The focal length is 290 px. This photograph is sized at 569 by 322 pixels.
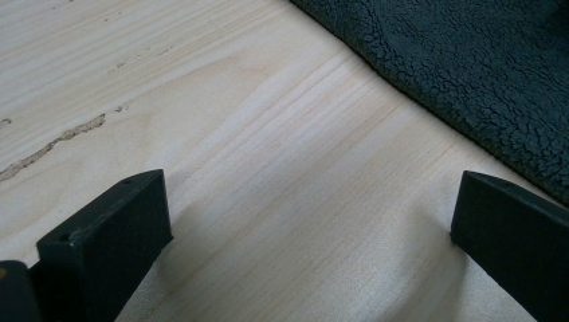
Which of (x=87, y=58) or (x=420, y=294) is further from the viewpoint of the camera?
(x=87, y=58)

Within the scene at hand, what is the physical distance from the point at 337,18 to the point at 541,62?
8.9cm

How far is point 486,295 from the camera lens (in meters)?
0.090

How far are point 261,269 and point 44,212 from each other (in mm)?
78

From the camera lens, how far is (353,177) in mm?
108

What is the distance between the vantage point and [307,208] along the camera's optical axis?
103mm

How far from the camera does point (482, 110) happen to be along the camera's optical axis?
0.114m

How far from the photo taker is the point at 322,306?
8.9 centimetres

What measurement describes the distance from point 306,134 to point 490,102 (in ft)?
0.243

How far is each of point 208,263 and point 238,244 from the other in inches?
0.43

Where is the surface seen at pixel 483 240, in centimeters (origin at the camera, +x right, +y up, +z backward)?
(5.1, -2.0, -7.4)

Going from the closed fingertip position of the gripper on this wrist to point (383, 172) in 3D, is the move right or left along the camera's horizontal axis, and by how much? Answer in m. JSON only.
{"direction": "right", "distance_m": 0.027}

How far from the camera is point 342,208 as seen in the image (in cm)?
10.3

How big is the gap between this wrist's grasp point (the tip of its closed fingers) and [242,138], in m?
0.031

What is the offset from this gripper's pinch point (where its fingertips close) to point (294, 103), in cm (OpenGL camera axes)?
(-0.5, 3.2, -0.9)

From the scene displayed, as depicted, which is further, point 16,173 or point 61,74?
point 61,74

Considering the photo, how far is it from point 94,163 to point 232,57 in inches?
2.86

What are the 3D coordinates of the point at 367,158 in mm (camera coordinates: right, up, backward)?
(31, 1, -111)

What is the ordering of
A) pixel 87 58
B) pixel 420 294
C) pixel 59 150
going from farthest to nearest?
pixel 87 58
pixel 59 150
pixel 420 294

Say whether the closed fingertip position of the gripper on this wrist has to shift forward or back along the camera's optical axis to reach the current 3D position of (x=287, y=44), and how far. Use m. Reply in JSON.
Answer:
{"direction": "forward", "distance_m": 0.024}

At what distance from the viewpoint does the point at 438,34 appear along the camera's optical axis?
0.131 metres

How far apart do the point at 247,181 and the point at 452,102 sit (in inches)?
3.44

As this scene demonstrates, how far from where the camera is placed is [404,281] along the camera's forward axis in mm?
92

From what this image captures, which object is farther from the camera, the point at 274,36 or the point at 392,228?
the point at 274,36

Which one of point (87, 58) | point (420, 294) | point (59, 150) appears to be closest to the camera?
point (420, 294)

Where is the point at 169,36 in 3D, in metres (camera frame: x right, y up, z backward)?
(-0.055, 0.060, -0.139)

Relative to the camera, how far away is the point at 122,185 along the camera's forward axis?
0.243 feet
